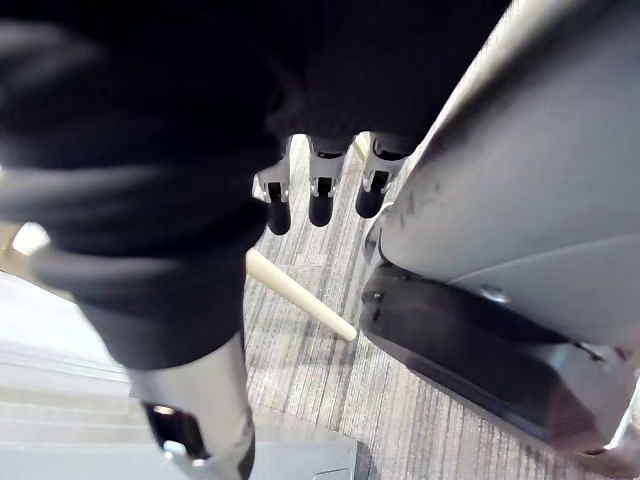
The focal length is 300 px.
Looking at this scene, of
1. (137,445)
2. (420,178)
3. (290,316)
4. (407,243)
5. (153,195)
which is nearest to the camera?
(153,195)

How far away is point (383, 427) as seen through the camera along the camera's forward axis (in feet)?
1.375

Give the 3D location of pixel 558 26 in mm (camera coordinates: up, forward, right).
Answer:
(39, 50, 43)

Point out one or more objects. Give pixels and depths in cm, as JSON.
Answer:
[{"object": "thin pale stick", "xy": [299, 297], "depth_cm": 41.5}]

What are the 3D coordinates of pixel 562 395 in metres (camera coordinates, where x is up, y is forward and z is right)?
(-0.052, 0.107, 0.091)

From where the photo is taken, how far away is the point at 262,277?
36.7 cm

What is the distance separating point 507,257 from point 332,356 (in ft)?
1.503

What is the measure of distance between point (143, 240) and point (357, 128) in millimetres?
56

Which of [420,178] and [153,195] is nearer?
[153,195]

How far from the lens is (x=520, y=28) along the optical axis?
2.20 inches

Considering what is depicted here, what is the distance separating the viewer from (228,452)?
0.086 metres

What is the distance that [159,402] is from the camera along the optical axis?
70 mm

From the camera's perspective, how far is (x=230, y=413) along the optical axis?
0.266ft

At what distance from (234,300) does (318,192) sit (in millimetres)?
107

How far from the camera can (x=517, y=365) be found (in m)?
0.112

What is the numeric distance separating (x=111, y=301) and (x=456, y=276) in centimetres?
10.4

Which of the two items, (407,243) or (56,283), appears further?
(407,243)

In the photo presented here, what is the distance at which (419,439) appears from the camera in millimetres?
390
